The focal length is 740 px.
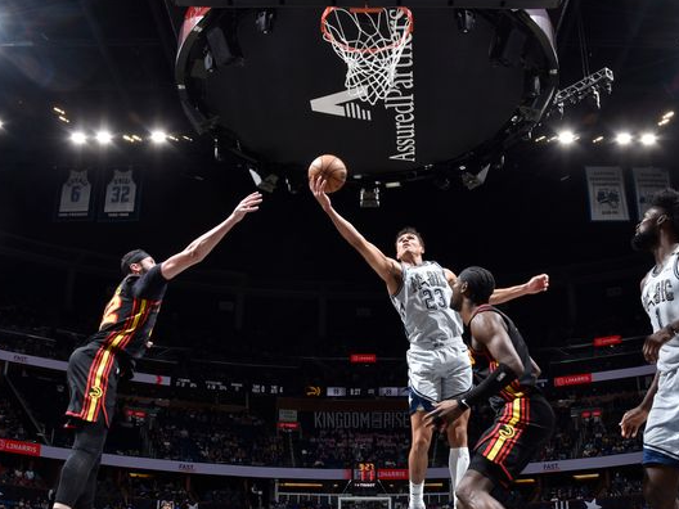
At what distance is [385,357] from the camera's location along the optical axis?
1352 inches

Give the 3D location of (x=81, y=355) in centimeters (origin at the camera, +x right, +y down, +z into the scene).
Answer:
(-184, 72, 539)

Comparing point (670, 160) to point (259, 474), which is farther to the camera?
point (259, 474)

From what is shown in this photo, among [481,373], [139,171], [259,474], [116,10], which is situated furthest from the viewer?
[259,474]

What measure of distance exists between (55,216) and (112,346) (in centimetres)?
1816

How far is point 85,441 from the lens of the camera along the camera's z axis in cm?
499

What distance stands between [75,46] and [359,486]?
2052 centimetres

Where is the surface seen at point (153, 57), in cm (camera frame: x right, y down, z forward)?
(-437, -465, 1807)

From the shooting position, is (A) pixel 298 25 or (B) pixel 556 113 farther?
(B) pixel 556 113

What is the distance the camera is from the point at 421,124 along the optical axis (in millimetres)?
10642

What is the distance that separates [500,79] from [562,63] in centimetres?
870

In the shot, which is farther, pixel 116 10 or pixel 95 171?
pixel 95 171

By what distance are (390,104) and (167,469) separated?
22239 millimetres

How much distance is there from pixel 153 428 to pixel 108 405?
27.6 m

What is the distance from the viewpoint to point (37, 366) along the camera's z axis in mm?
29043

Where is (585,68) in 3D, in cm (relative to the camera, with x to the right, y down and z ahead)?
(557, -419, 1678)

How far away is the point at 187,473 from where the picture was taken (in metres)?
30.2

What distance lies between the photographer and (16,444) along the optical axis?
2574 cm

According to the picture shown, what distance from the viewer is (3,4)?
16186 mm

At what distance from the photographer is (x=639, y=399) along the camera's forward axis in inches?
1229

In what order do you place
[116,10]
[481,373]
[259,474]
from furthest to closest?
[259,474] > [116,10] > [481,373]

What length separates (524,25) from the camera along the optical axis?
335 inches

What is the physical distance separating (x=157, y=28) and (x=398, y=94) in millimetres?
8488
